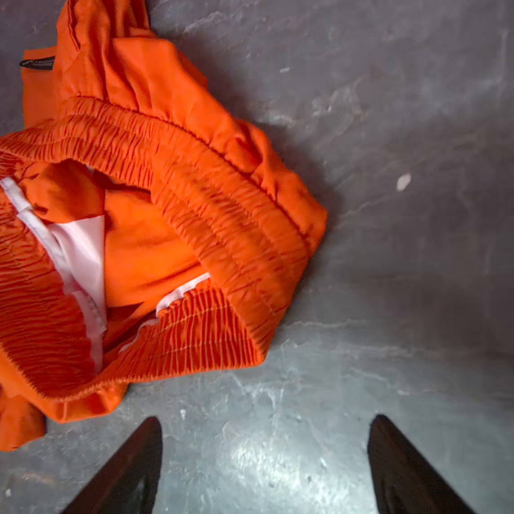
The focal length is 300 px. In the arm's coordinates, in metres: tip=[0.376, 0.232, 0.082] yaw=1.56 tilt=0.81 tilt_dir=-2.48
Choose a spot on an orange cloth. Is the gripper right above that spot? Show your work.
Orange cloth: at (195, 194)
Spot straight below the gripper: (333, 386)
Offset right in the image: about -0.067 m
Offset up in the image: about 0.097 m
Image right, in the arm's axes = (cos(yaw), sin(yaw)) = (cos(1.56), sin(1.56)) = (0.011, 1.000)
Image up, in the arm's axes = (-sin(yaw), cos(yaw)) = (-1.000, 0.011)
Move = offset right * image right + offset up * image up = -0.067 * (0.011, 1.000) + 0.097 * (-1.000, 0.011) = (-0.098, -0.066) m
New position = tip + move = (0.376, 0.232) + (-0.098, -0.066) = (0.278, 0.166) m
Distance to move = sqrt((-0.098)^2 + (-0.066)^2) = 0.118 m
Lined up (within 0.02 m)? 0.118 >= 0.02, so no
